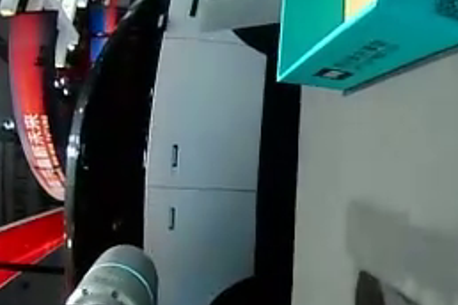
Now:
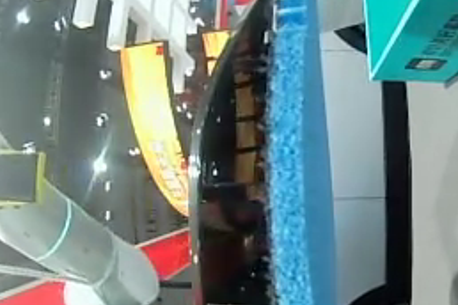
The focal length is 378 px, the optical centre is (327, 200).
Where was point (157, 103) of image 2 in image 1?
[36, 76]
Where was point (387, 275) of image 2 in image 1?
[255, 268]
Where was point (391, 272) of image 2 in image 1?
[257, 265]
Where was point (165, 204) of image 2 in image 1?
[34, 184]
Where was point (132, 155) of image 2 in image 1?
[6, 128]
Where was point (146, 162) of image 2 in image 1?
[20, 137]
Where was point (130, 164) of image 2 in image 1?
[4, 138]
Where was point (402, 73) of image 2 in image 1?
[305, 79]
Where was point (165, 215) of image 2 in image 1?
[34, 195]
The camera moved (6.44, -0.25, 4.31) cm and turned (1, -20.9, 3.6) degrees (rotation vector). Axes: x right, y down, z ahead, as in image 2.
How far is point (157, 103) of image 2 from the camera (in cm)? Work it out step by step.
In image 1: (36, 76)
Lens distortion: too large to triangulate
Estimated depth ~ 632.0 cm
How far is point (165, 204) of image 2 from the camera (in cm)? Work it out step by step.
In image 1: (34, 184)
Lens distortion: too large to triangulate
Estimated depth ~ 685.9 cm
